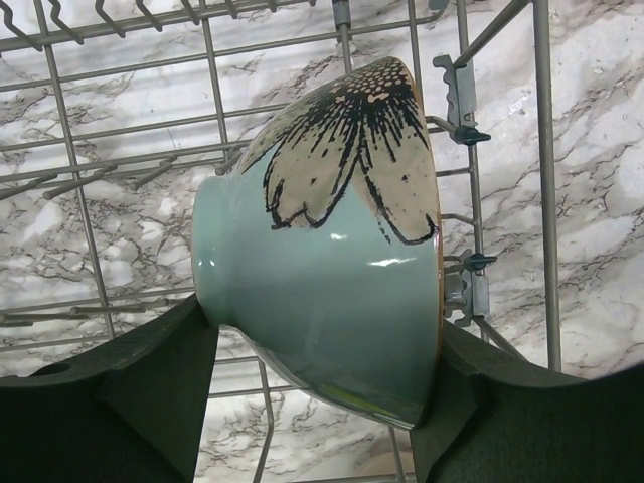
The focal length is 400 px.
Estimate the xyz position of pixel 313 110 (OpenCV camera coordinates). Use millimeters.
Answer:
(-3, -35, 102)

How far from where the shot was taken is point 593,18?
0.28 m

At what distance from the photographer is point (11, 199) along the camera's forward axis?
0.32 meters

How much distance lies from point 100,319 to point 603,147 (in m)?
0.42

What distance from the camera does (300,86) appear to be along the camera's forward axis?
29.4cm

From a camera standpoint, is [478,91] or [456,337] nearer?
[456,337]

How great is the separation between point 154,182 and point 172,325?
23.6 cm

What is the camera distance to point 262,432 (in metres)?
0.33

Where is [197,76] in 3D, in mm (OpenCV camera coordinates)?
(-96, -128, 296)

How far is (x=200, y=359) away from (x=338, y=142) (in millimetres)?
77

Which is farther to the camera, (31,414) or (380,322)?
(380,322)

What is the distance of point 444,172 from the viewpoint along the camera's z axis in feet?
0.97

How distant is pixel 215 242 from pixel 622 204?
320mm

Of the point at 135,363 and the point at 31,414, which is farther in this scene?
the point at 135,363

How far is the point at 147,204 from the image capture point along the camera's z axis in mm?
311

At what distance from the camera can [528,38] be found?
11.13 inches

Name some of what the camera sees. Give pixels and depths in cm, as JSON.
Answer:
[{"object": "pale teal bowl", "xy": [332, 252], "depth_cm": 8.8}]

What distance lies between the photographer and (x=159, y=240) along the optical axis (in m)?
0.32
